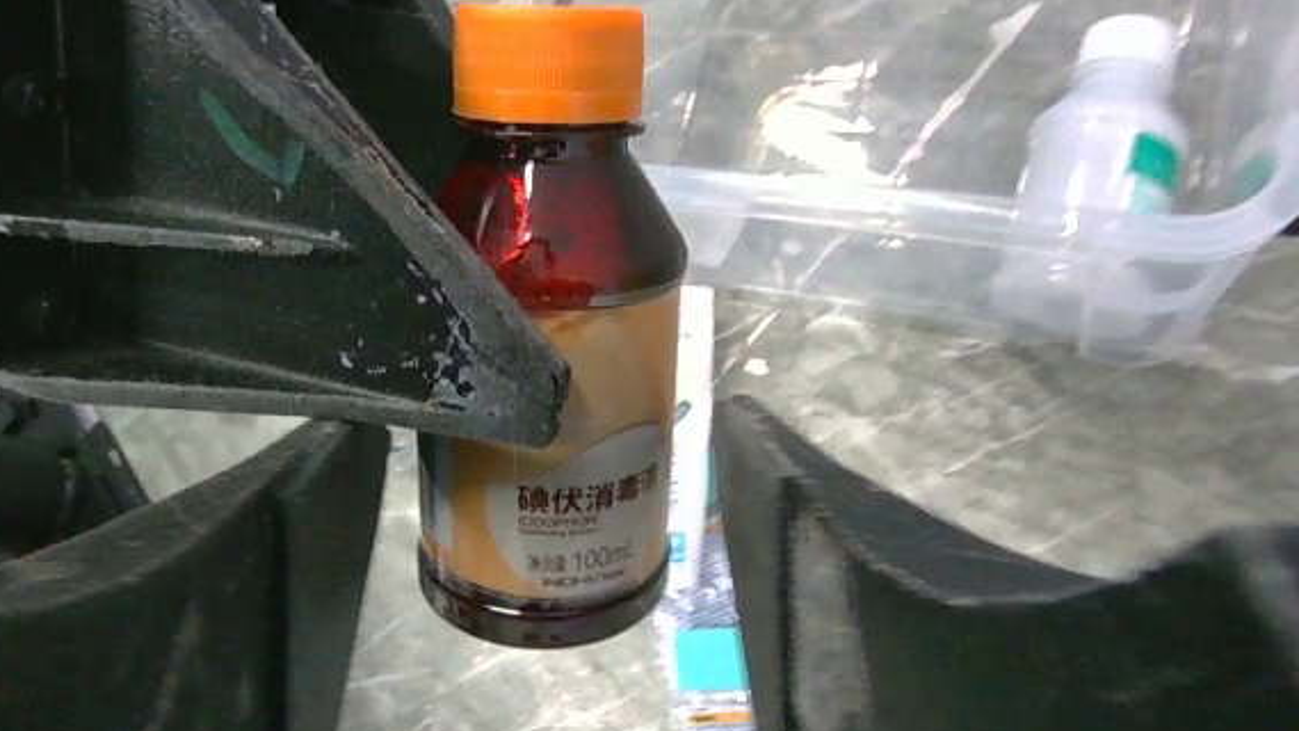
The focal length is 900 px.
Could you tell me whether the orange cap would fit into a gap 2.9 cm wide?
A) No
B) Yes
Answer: B
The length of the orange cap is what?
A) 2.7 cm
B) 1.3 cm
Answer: A
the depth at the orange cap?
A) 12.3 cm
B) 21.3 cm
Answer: A
